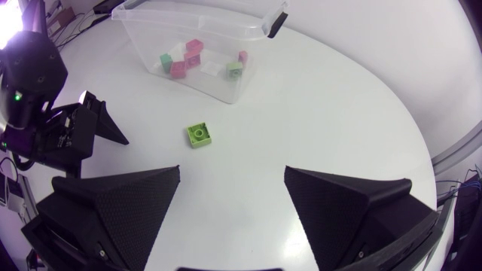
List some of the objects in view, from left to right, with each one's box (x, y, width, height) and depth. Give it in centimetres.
- clear plastic bin: [112, 0, 176, 103], 20.9 cm
- green toy block: [160, 53, 13, 20], 28.4 cm
- pink toy block: [170, 61, 16, 17], 29.7 cm
- pink toy block: [184, 50, 17, 19], 24.9 cm
- pink toy block: [186, 39, 17, 13], 21.6 cm
- green toy block: [187, 123, 25, 25], 27.7 cm
- green toy block: [226, 62, 17, 18], 23.4 cm
- pink toy block: [238, 50, 10, 17], 20.6 cm

